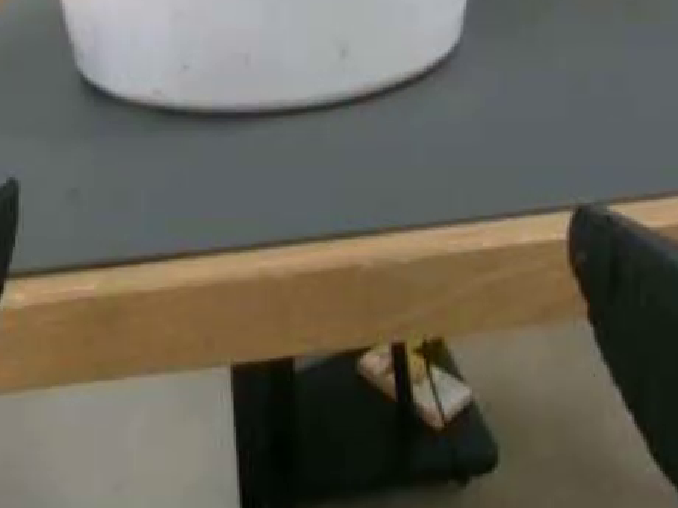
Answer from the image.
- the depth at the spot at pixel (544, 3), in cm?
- 40.9 centimetres
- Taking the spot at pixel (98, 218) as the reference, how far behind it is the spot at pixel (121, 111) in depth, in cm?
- 7.0 centimetres
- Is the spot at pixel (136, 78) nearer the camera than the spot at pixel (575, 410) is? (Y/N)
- Y
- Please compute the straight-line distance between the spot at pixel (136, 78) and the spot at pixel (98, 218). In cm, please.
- 7.0 centimetres
